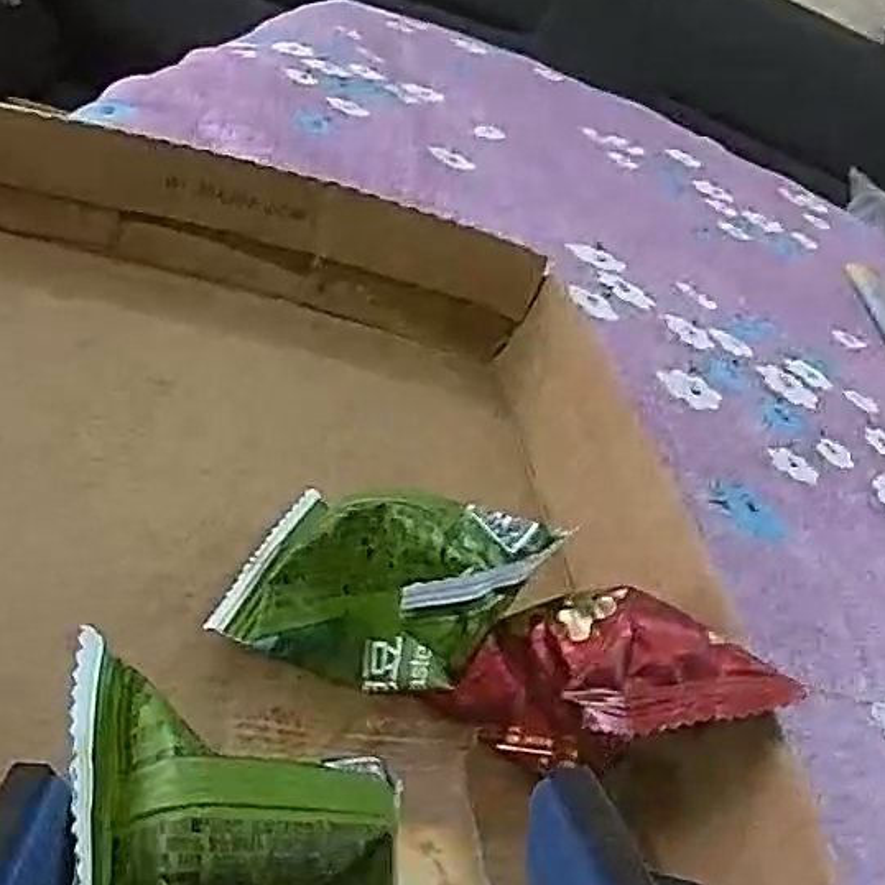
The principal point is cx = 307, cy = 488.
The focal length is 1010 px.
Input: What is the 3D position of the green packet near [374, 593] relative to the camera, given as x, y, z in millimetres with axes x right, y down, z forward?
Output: (14, 13, 184)
